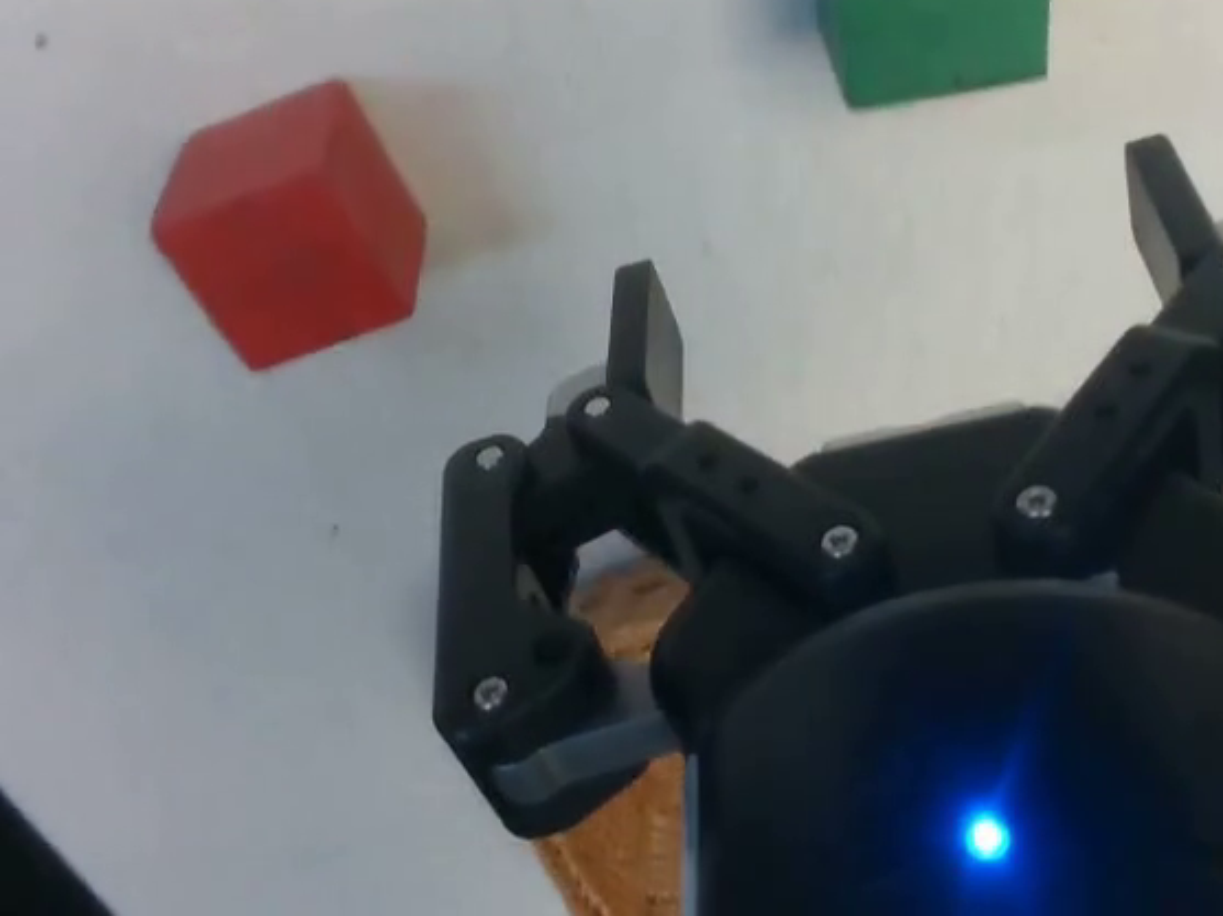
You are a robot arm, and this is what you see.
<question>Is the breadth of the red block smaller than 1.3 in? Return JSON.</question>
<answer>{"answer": false}</answer>
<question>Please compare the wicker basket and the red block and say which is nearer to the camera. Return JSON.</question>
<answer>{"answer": "red block"}</answer>
